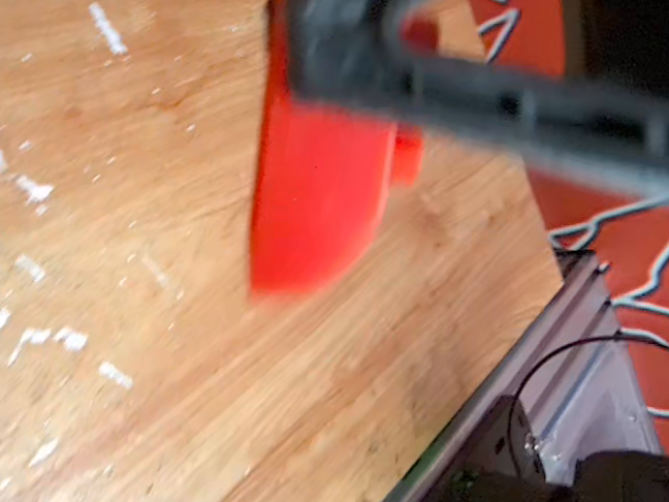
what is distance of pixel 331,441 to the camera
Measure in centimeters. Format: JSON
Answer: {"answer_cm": 42.0}
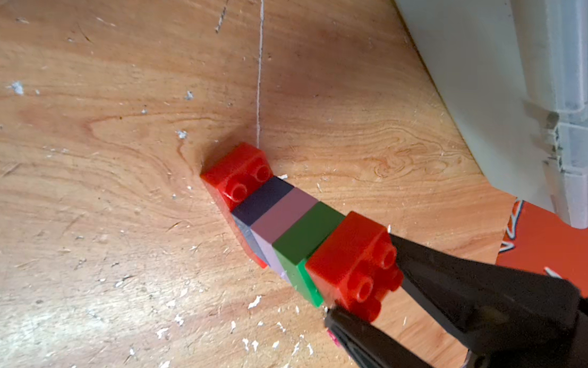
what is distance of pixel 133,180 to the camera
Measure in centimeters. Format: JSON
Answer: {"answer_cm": 17.2}
